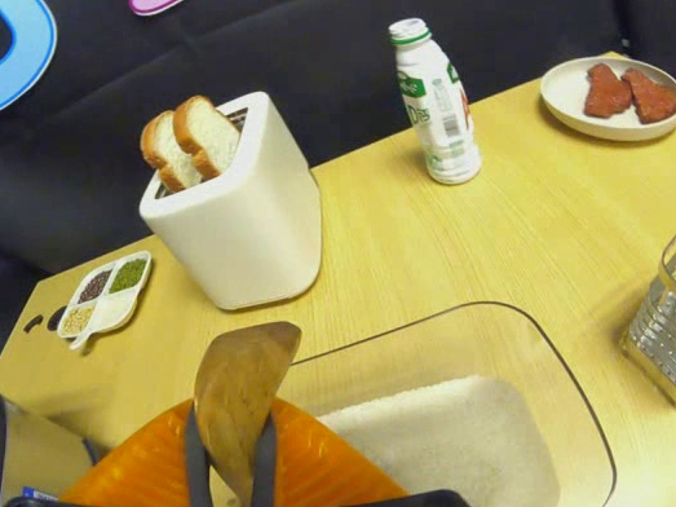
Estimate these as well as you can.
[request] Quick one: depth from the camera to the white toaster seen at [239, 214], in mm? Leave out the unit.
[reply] 334
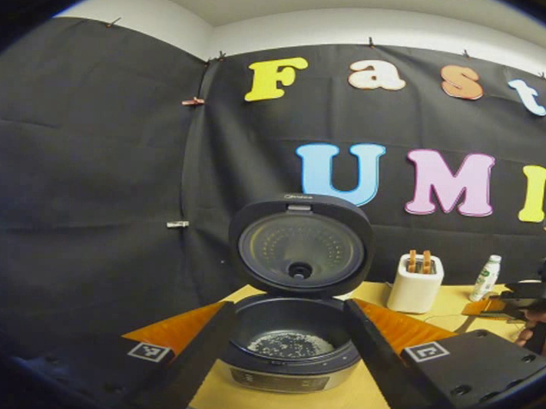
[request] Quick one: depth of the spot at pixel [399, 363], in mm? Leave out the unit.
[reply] 65
